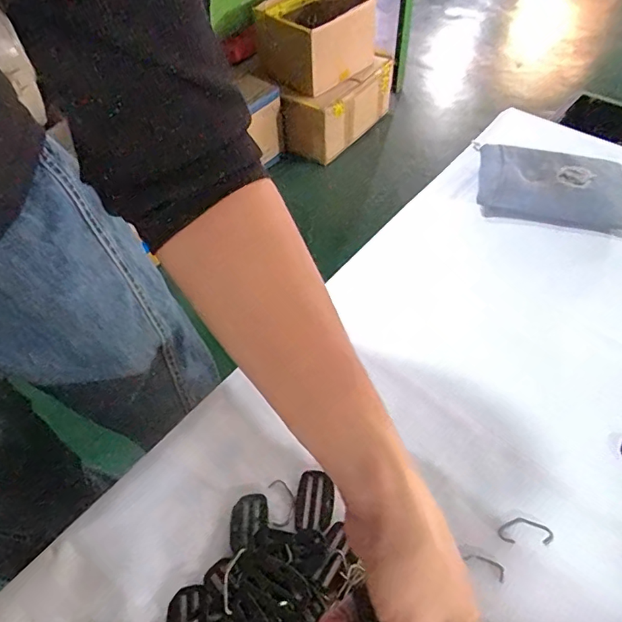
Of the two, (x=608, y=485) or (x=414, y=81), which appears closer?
(x=608, y=485)

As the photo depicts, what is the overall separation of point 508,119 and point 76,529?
2.410 ft

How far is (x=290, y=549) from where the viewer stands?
1.135 feet

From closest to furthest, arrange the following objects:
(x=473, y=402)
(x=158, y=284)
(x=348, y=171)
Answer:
(x=473, y=402), (x=158, y=284), (x=348, y=171)

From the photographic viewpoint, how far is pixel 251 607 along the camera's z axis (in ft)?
1.055

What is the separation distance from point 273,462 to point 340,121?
1391 millimetres

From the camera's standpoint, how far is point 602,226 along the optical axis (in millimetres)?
534

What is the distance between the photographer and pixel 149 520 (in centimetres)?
36.8

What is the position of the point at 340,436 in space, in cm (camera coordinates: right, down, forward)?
(1.5, 6.3, 24.8)

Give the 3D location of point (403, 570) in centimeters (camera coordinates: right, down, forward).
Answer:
(4.2, 11.9, 22.5)

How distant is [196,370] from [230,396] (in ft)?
0.445

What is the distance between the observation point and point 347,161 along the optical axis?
1.653m

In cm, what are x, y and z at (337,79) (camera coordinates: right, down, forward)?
(9.0, -77.6, 166.2)

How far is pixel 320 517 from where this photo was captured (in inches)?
14.30

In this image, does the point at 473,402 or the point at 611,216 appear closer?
the point at 473,402

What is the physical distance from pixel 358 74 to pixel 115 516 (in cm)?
160.0

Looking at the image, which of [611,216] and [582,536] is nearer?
[582,536]

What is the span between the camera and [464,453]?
39.0 cm

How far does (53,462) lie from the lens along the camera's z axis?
0.490 meters

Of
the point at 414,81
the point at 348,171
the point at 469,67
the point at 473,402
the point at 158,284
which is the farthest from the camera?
the point at 469,67

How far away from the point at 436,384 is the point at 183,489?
22.4cm

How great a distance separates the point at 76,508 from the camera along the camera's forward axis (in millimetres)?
528

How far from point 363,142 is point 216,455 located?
4.992 ft
